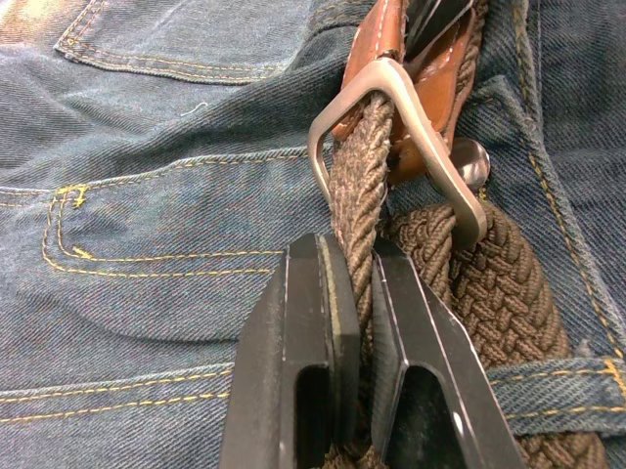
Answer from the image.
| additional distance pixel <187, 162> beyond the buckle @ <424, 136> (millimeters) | 47 |
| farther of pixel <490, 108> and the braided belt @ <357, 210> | pixel <490, 108> |
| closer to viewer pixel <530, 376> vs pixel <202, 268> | pixel <530, 376> |
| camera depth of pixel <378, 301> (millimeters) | 68 |
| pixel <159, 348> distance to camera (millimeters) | 103 |
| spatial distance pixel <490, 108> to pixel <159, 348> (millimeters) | 109 |
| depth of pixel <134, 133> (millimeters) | 151 |
